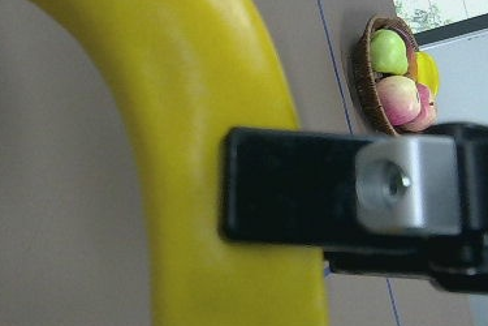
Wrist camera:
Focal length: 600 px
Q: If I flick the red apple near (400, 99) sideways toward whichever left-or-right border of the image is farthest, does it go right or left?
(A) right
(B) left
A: (B) left
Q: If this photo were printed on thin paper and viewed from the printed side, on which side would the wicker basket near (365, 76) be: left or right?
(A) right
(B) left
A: (A) right
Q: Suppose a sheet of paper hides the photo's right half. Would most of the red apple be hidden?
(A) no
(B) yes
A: (B) yes
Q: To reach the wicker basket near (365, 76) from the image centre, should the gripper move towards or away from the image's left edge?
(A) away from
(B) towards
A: (A) away from
